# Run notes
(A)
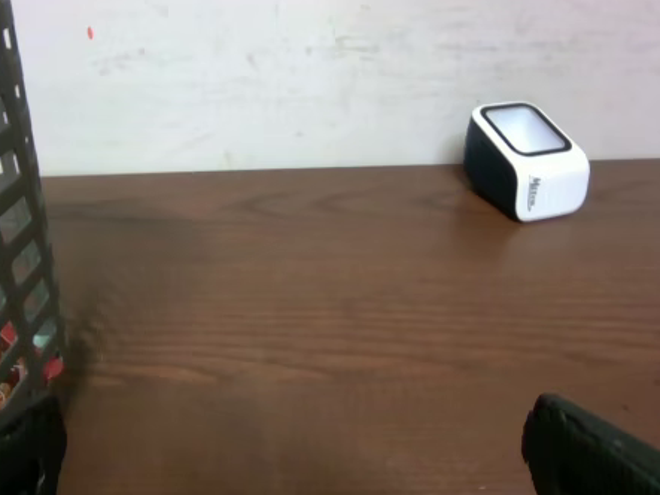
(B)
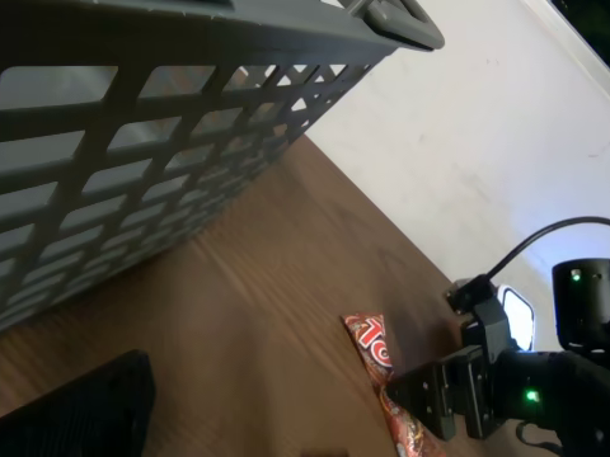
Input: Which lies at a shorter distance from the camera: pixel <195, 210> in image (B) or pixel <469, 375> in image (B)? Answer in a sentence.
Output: I'd say pixel <195, 210> in image (B).
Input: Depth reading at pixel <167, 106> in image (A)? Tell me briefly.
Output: About 56.0 cm.
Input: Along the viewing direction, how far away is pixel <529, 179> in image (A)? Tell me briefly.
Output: Roughly 47.5 cm from the viewpoint.
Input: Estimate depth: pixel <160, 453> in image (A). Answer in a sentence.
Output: It's 26.5 cm away.
